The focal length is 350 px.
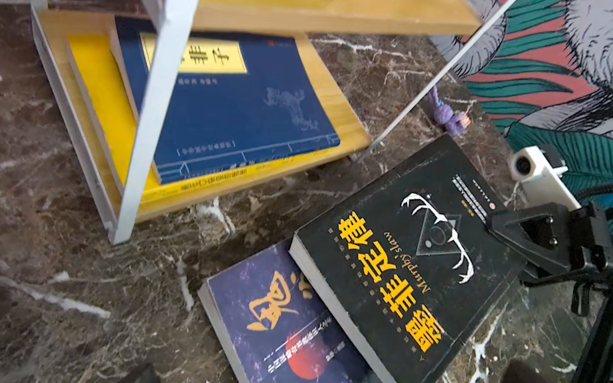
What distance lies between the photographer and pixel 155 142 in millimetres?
193

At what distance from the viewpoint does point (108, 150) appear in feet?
0.861

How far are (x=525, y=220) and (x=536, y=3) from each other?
566mm

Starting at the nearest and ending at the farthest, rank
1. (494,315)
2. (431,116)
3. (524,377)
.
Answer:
(524,377) → (494,315) → (431,116)

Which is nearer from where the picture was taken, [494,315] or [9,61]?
[9,61]

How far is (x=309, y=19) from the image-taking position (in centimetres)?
17.8

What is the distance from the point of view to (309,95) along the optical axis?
376 millimetres

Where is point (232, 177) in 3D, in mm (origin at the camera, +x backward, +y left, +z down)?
(-309, 64, -12)

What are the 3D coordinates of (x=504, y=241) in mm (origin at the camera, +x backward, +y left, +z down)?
(-334, -197, 47)

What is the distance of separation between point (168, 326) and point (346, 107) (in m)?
0.302

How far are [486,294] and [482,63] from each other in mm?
648

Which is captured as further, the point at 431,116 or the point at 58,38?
the point at 431,116

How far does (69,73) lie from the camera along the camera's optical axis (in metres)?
0.293

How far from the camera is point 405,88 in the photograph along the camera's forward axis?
0.615 m

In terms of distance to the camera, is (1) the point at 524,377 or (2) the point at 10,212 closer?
(1) the point at 524,377

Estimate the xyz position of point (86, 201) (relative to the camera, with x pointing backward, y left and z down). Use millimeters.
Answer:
(-290, 174, 7)

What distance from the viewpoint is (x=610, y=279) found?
1.123 ft

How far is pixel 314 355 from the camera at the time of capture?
27.8 cm

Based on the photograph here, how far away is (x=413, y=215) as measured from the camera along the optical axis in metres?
0.317

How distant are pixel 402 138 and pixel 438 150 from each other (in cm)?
17.8

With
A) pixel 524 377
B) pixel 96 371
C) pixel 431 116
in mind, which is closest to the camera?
pixel 524 377

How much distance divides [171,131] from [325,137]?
15.0 cm

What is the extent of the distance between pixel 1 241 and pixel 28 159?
0.065 metres
